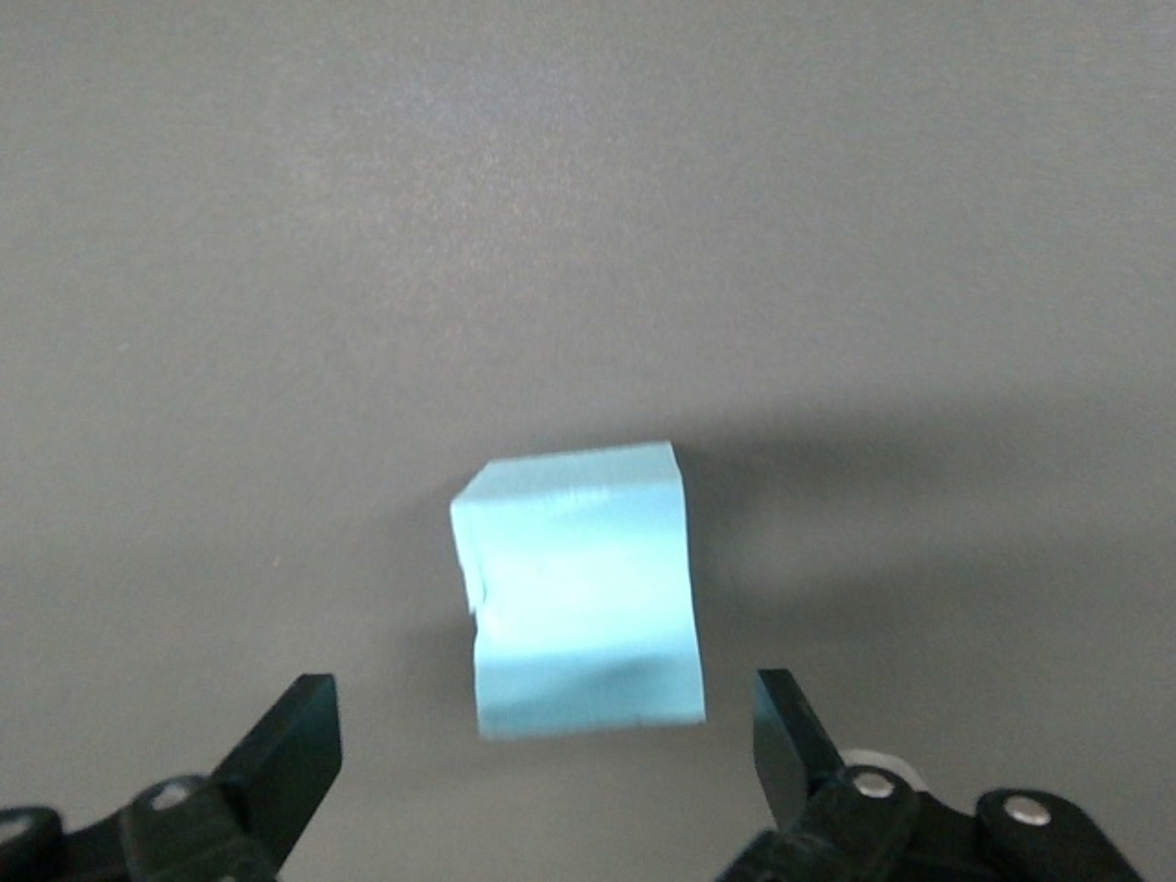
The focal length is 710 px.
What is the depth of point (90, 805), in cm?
24.3
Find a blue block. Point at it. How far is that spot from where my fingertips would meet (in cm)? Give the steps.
Where the fingertips would meet: pixel (549, 718), depth ≈ 16.4 cm
Blue block: pixel (574, 559), depth ≈ 16.2 cm
Forward = object depth - fingertip depth = 16.2 - 16.4 = -0.2 cm
Right of the fingertips ≈ 0.6 cm
Down from the fingertips ≈ -3.7 cm
Total distance = sqrt(forward^2 + right^2 + down^2) = sqrt((-0.2)^2 + 0.6^2 + (-3.7)^2) = 3.8 cm
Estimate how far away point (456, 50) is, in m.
0.201
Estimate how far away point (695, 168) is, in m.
0.203
